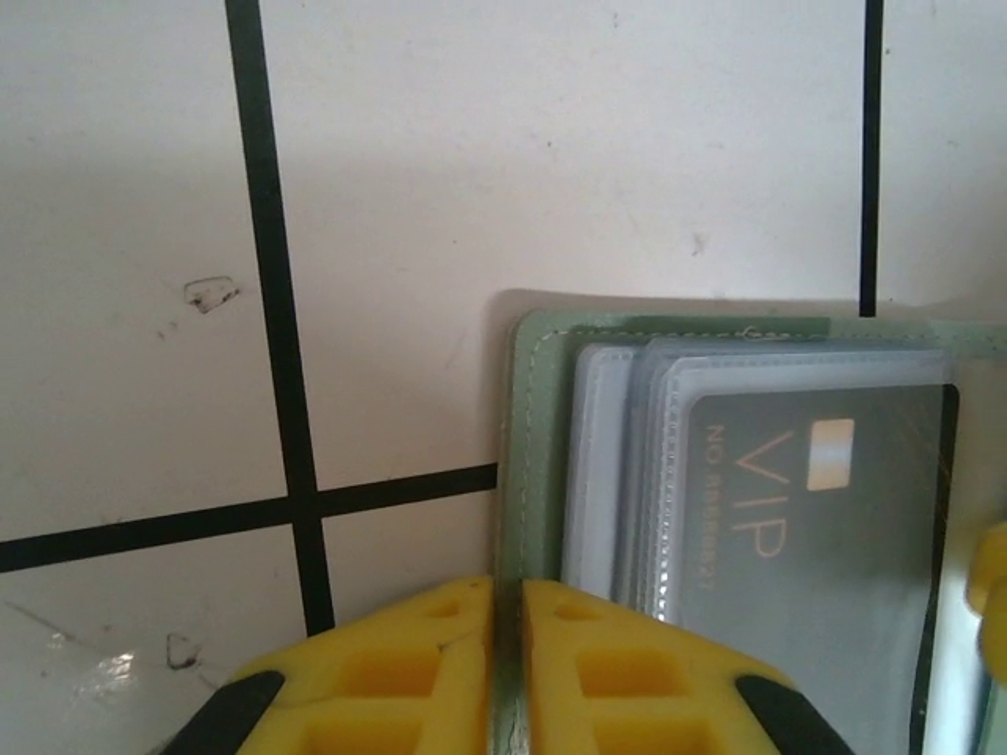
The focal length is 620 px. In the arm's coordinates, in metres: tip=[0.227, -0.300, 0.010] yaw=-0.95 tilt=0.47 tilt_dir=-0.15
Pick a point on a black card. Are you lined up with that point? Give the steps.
Black card: pixel (815, 511)
Going straight down, the gripper lands at: (503, 599)
Offset right in the image ≈ 0.056 m
Offset up in the image ≈ 0.009 m
Image right, in the arm's axes = (cos(yaw), sin(yaw)) = (cos(-0.95), sin(-0.95)) = (0.582, -0.813)
Image up, in the arm's axes = (-sin(yaw), cos(yaw)) = (0.813, 0.582)
Move = offset right × image right + offset up × image up = 0.056 × (0.582, -0.813) + 0.009 × (0.813, 0.582) = (0.040, -0.040) m
Target = tip + move = (0.227, -0.300) + (0.040, -0.040) = (0.267, -0.340) m
Distance to move = √(0.040² + (-0.040)²) = 0.057 m
Lined up (within 0.02 m)? 0.057 ≥ 0.02, so no
